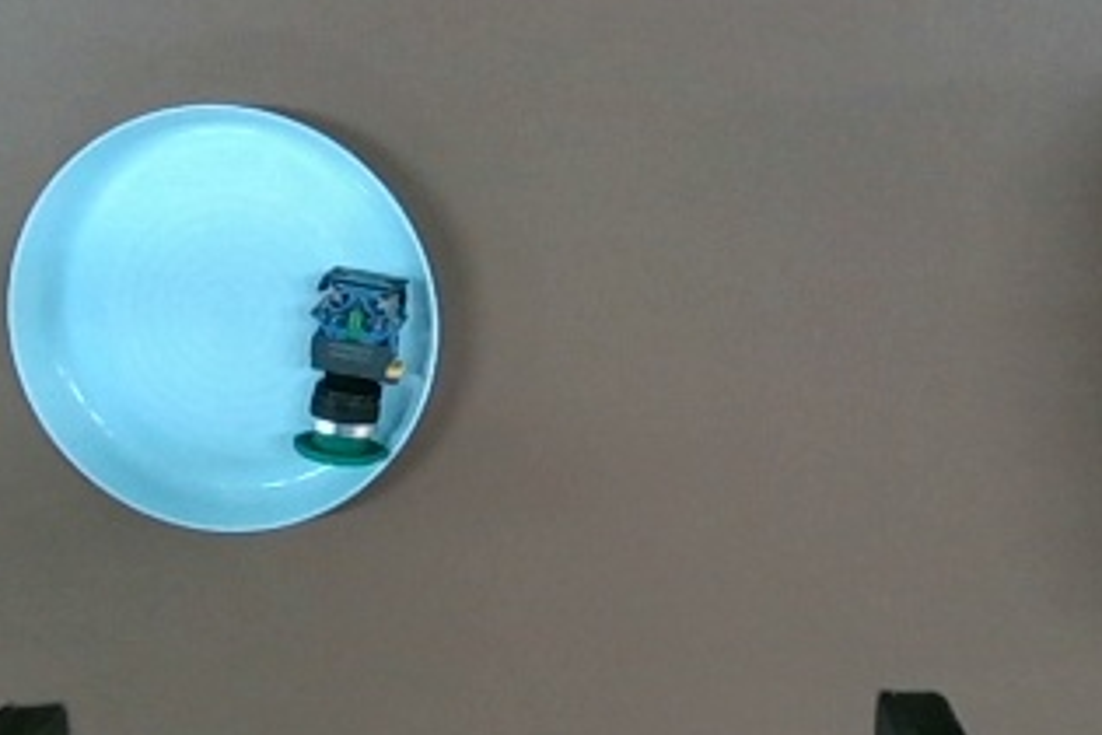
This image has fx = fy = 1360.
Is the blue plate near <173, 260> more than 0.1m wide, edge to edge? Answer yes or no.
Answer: yes
